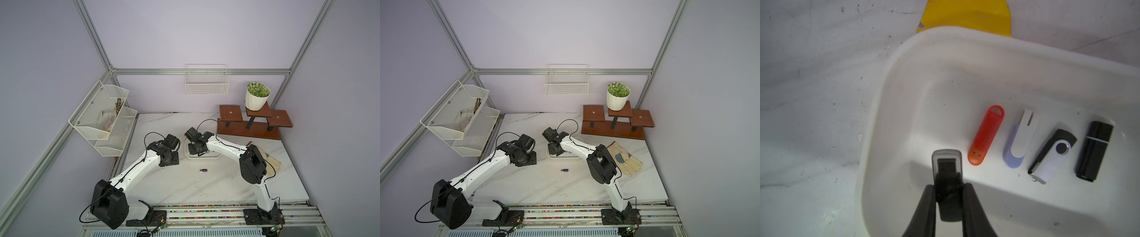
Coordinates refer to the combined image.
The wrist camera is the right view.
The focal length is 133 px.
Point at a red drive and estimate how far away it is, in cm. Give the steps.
Pixel: (984, 135)
Edge pixels: (971, 164), (1000, 106)
Apparent size = √((1000 − 971)² + (164 − 106)²) = 65 px
Actual size ≈ 6.6 cm
Depth = focal length × actual size ÷ apparent size = 133 × 6.6 ÷ 65 = 13.5 cm
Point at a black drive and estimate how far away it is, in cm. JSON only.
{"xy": [946, 162], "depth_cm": 8.5}
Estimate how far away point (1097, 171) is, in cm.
13.2
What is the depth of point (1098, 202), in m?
0.14
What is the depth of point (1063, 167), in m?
0.14
